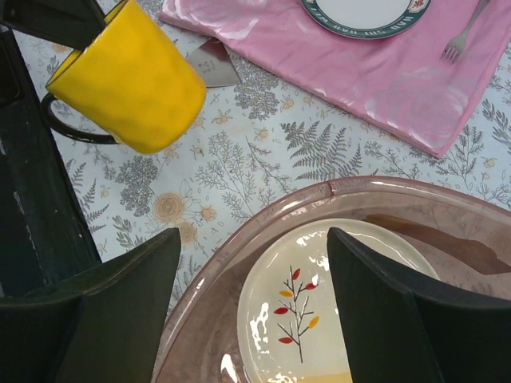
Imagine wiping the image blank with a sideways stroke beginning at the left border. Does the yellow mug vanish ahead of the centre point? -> yes
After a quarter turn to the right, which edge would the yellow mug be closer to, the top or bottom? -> top
